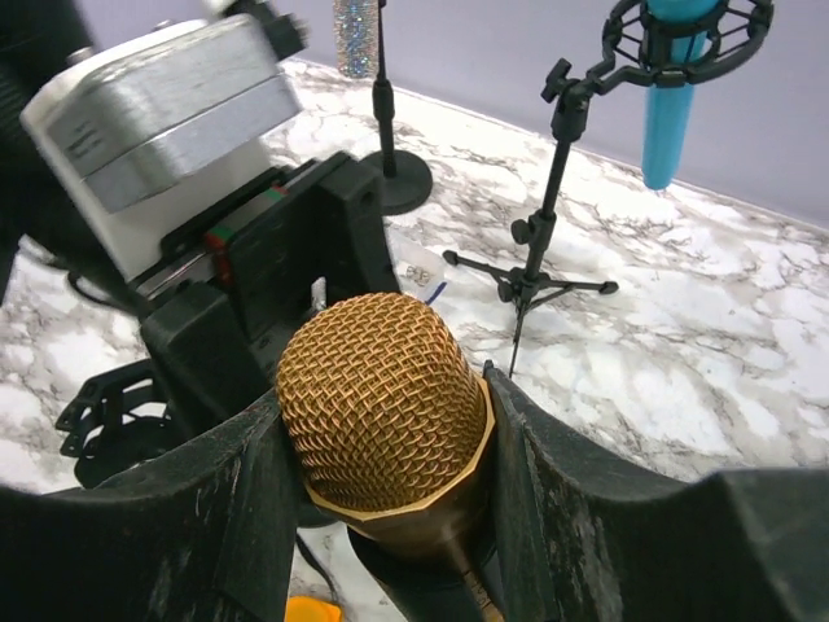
**Question:** How far ahead of the fingertips, along the gripper's axis, is the small tripod near (520, 284)? Round it. Reply in plain English.
**Answer:** 27 cm.

**Question:** Compared with the jaws, is the small tripod near (520, 284) on the left or the right? Reply in plain English.
**Answer:** right

**Question:** From where this photo was taken, how far away is the gold-headed microphone near (390, 420)? Round it. Reply in plain English.
**Answer:** I'd estimate 10 cm.

